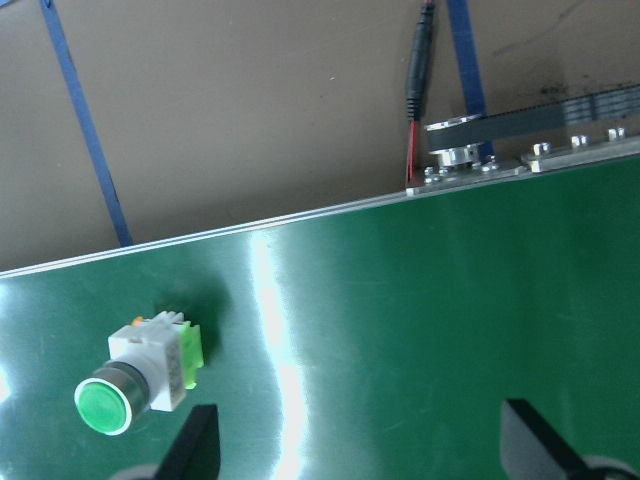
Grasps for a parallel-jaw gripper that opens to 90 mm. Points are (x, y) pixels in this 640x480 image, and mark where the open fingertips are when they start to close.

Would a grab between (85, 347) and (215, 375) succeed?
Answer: Yes

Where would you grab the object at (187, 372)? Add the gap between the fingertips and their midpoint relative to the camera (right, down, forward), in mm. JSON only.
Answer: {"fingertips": [[96, 356], [201, 372]], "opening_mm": 61, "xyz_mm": [-91, 64, 239]}

